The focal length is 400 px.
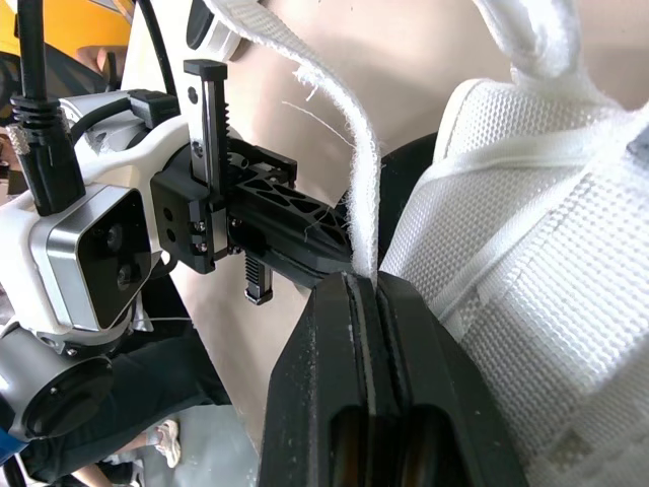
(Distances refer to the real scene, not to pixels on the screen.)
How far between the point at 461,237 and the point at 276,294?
15.9cm

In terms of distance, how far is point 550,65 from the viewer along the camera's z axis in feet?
0.29

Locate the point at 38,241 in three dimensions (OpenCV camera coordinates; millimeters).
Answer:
(-84, -2, 115)

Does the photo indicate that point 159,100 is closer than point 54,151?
No

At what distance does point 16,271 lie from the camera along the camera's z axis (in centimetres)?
11.8

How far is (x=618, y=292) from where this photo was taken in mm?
63

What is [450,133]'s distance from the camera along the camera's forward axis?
0.11m

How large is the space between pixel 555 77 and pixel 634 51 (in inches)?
0.91

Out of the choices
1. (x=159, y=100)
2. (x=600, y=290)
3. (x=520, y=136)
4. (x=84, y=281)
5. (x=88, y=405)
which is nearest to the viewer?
(x=600, y=290)

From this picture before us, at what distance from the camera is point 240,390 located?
10.42 inches

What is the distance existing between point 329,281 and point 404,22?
0.439 feet

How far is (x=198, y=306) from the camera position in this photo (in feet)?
1.09

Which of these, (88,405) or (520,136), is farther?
(88,405)

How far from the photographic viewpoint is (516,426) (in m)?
0.07

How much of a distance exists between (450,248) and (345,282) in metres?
0.03

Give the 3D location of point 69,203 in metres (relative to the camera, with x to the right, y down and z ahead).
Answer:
(-0.081, -0.014, 0.125)

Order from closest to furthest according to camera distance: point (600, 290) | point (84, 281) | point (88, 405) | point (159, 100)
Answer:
point (600, 290) → point (84, 281) → point (159, 100) → point (88, 405)

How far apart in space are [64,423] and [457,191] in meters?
0.31

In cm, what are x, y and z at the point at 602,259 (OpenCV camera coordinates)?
(4.8, 0.2, 6.6)

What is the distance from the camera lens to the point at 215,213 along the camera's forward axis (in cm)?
15.5

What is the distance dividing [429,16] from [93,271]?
0.510 ft

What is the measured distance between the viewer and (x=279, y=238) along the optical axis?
0.15 metres
